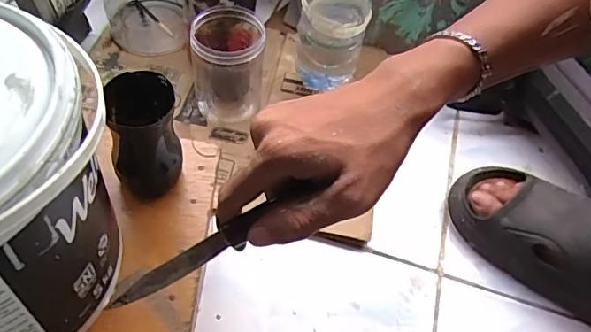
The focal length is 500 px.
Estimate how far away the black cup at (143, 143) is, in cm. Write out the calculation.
Opposite edges: (134, 71), (151, 200)
Real span ~ 11.0 cm
Apparent span = sqrt((151 - 134)**2 + (200 - 71)**2) = 130 px
Depth = focal length * real span / apparent span = 500 * 11.0 / 130 = 42.3 cm
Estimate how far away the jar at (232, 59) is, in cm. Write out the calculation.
Opposite edges: (226, 6), (226, 125)
Real span ~ 15.3 cm
Apparent span = 125 - 6 = 119 px
Depth = focal length * real span / apparent span = 500 * 15.3 / 119 = 64.3 cm
